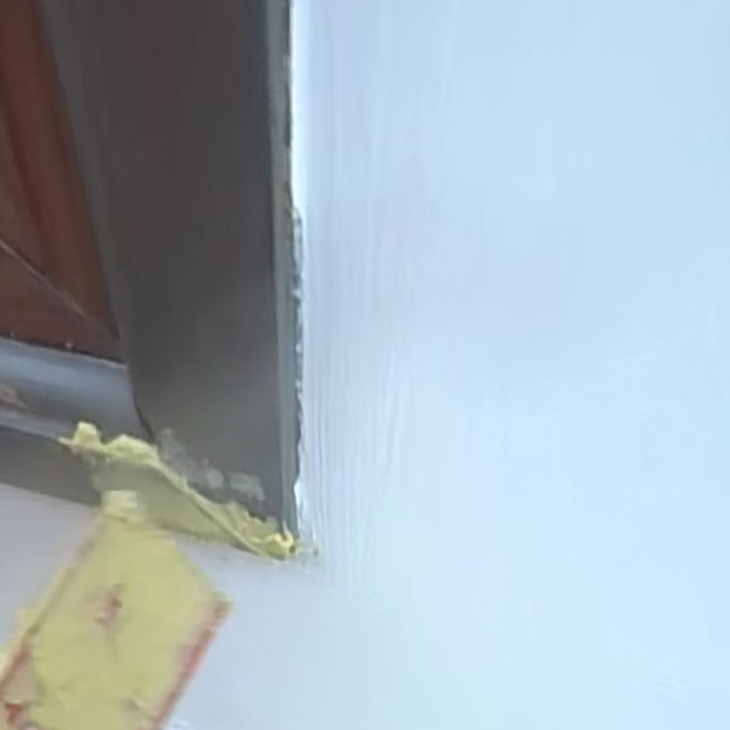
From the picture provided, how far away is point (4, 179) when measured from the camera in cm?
10.4

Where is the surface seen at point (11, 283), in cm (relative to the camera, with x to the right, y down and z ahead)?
(-4.7, -1.1, 11.7)

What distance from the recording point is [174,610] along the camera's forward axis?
115 millimetres

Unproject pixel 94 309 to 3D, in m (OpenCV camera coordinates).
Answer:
(-0.036, -0.007, 0.118)

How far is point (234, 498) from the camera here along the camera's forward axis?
0.393 feet

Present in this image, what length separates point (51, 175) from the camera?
10.1 cm

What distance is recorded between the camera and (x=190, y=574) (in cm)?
11.9

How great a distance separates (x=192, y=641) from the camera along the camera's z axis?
11.7 centimetres

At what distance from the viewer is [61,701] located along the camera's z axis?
99 mm

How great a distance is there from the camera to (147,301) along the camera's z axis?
10.6cm

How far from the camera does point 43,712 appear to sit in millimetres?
97

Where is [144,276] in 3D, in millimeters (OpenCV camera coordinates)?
(-26, -10, 104)
